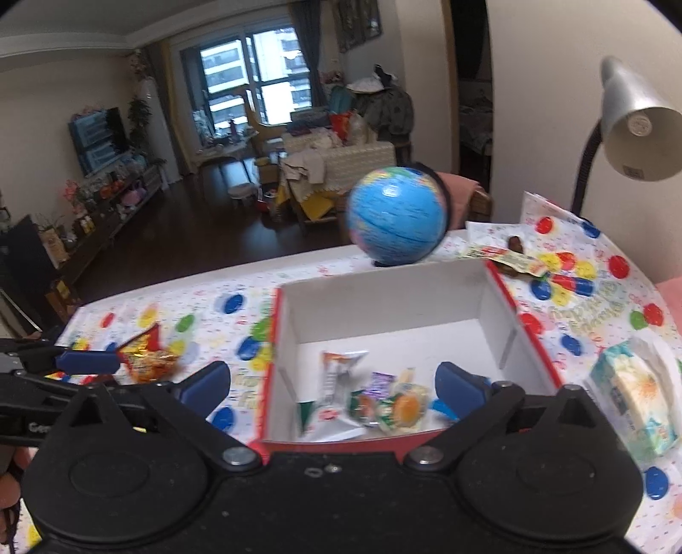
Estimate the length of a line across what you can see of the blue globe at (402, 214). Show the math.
True size ≈ 13.4 cm
Opposite edges: (347, 220), (446, 211)
Size in pixels = √((446 − 347)² + (220 − 211)²) = 99 px
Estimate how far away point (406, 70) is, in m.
1.60
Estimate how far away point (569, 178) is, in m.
0.64
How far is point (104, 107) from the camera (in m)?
2.71
